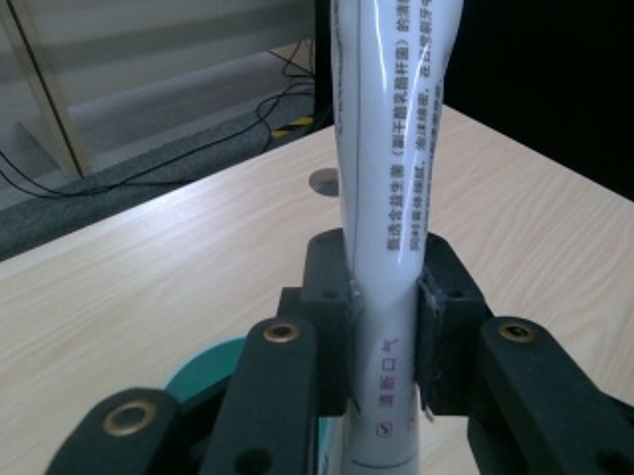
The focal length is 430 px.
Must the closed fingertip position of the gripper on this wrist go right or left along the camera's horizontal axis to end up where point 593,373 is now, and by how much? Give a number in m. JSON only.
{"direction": "right", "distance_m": 0.195}

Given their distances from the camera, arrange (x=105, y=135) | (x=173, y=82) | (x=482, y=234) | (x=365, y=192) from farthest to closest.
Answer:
(x=173, y=82) → (x=105, y=135) → (x=482, y=234) → (x=365, y=192)

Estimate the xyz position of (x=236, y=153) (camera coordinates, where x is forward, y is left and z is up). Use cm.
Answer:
(169.8, 31.2, 33.0)

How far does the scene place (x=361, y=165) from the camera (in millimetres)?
80

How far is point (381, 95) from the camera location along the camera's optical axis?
0.252 ft

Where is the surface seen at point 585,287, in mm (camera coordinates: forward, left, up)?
(375, -241, -45)

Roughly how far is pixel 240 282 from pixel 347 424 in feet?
0.909

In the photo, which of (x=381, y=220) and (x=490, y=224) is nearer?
(x=381, y=220)

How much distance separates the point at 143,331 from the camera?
32.2 centimetres

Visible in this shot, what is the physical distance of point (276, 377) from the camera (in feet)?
0.200

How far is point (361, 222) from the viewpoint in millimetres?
82

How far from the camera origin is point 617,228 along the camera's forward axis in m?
0.436

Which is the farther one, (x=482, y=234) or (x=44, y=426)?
(x=482, y=234)

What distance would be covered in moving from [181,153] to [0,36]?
2.113ft

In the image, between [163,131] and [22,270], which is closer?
[22,270]

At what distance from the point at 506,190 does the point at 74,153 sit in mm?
1464

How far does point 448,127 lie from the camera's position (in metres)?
0.559

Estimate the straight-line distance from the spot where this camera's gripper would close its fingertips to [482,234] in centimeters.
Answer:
33.9

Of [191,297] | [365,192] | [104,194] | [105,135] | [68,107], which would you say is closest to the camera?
[365,192]

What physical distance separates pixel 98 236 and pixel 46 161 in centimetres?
144.5

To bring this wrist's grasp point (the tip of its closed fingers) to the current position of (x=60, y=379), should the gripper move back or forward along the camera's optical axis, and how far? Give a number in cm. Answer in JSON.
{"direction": "forward", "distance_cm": 18.0}

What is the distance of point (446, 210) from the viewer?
43.8cm

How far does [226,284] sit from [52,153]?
4.856 feet

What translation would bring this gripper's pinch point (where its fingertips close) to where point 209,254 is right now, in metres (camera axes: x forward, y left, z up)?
(0.267, 0.108, -0.007)

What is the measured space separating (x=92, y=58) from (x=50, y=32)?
12.9 cm

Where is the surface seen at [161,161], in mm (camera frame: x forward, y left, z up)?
(1627, 579, 285)

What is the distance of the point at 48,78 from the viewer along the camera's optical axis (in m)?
1.266
